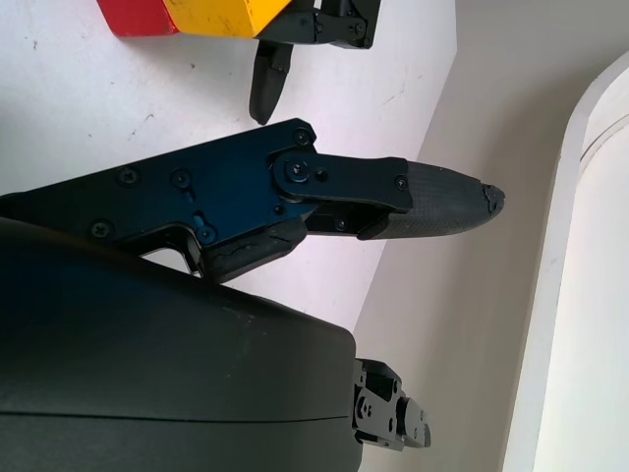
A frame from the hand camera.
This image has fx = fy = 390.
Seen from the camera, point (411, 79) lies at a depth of 26.3 inches.
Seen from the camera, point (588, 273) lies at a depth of 32.9 inches.
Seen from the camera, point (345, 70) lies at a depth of 17.7 inches.
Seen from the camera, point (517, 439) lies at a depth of 21.5 inches.
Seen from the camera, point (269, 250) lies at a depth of 3.4 inches.
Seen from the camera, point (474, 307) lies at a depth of 30.0 inches.
